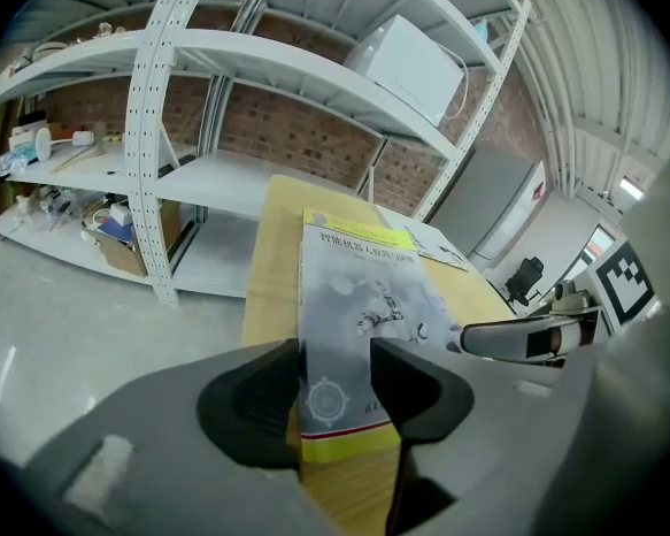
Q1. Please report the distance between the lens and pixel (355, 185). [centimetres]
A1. 114.5 centimetres

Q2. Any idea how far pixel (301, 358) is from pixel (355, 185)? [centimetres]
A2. 123.5 centimetres

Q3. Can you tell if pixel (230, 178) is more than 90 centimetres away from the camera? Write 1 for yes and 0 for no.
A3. 0

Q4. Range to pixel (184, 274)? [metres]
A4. 0.629 metres

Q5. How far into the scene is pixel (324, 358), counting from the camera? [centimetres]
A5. 10.6 centimetres

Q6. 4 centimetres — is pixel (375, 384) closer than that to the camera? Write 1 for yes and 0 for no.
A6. 0

